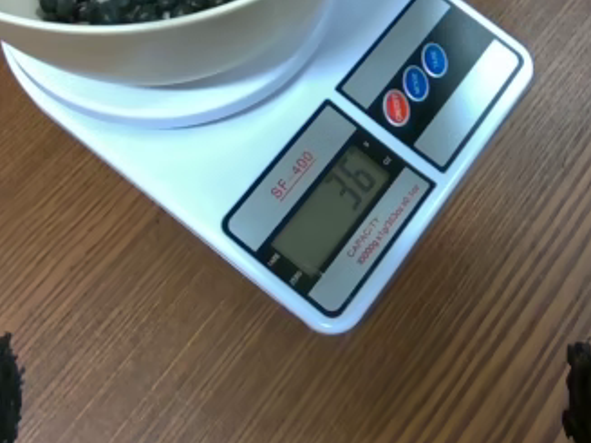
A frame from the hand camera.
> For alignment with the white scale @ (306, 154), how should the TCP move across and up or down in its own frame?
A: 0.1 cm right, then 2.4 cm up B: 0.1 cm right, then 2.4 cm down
B
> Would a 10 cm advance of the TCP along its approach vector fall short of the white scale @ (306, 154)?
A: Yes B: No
A
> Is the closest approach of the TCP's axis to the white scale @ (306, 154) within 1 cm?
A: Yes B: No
B
